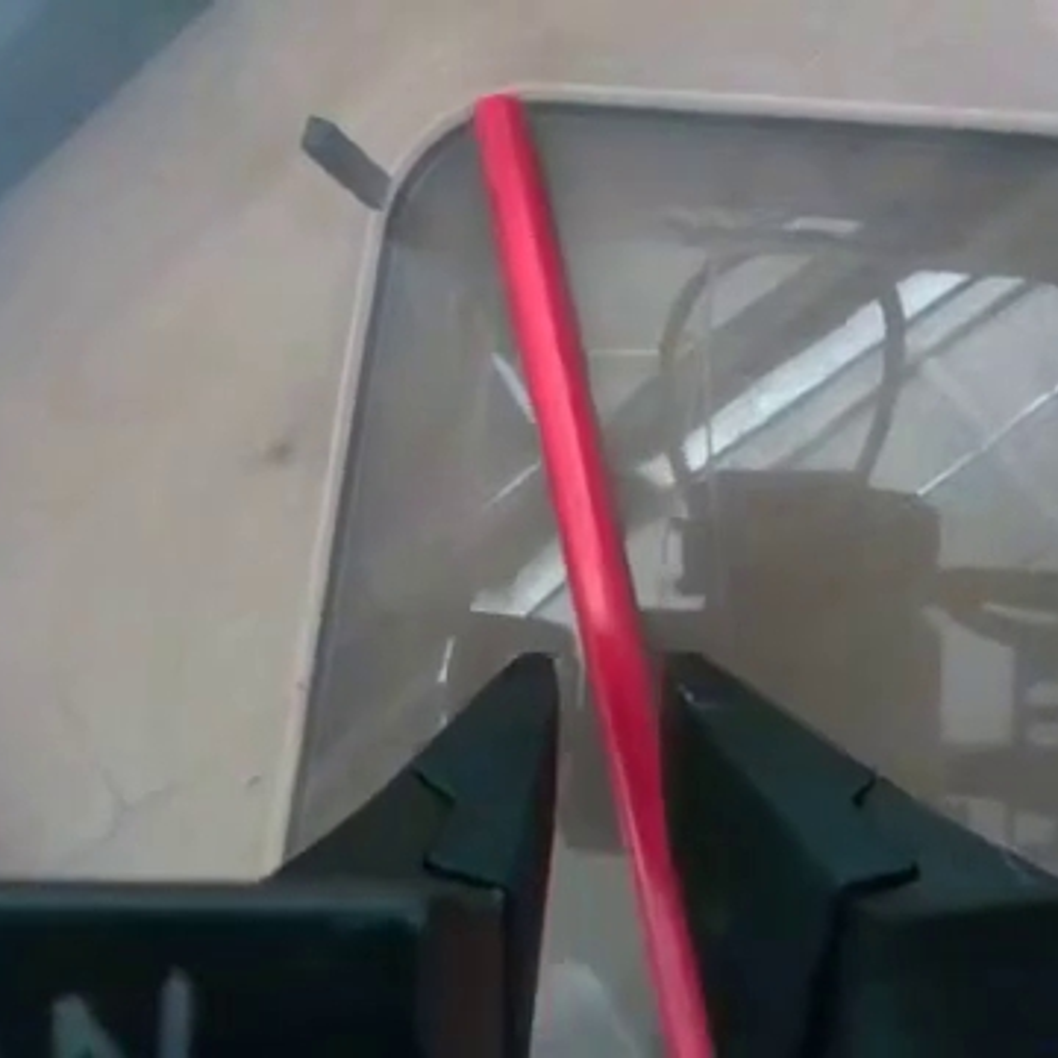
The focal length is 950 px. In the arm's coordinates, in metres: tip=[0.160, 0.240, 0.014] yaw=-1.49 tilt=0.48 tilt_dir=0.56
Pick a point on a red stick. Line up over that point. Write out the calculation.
Red stick: pixel (574, 530)
Where the gripper would land: (624, 696)
Gap right in the picture ≈ -0.007 m
Gap up in the picture ≈ 0.021 m
Picture right, in the arm's axes = (cos(yaw), sin(yaw)) = (cos(-1.49), sin(-1.49)) = (0.081, -0.997)
Picture up, in the arm's axes = (-sin(yaw), cos(yaw)) = (0.997, 0.081)
Move = gap right × picture right + gap up × picture up = -0.007 × (0.081, -0.997) + 0.021 × (0.997, 0.081) = (0.020, 0.009) m
Target = tip + move = (0.160, 0.240) + (0.020, 0.009) = (0.180, 0.249) m
Distance to move = √(0.020² + 0.009²) = 0.022 m
Already lined up (within 0.02 m)? 0.022 ≥ 0.02, so no
